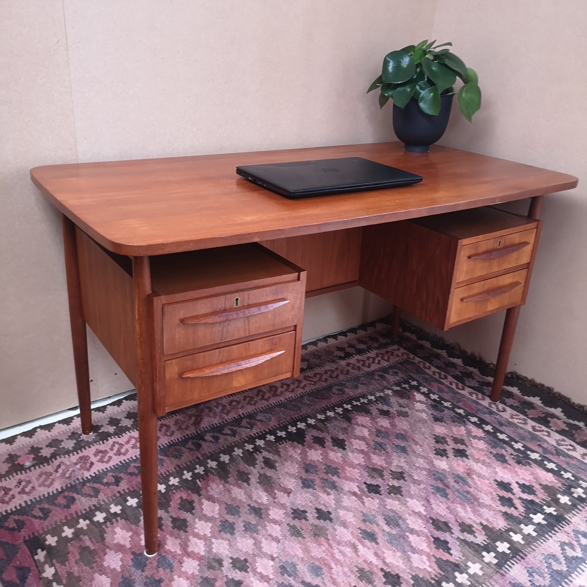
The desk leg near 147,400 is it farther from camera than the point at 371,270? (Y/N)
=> N
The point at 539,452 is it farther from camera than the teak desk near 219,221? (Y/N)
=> Y
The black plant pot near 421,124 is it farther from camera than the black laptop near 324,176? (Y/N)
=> Y
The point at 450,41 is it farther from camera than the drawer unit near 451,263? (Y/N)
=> Y
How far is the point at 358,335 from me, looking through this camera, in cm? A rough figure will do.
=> From the lens, the point at 358,335 is about 293 cm away.
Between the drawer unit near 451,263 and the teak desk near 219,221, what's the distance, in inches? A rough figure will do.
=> Going straight from the drawer unit near 451,263 to the teak desk near 219,221 covers 27 in.
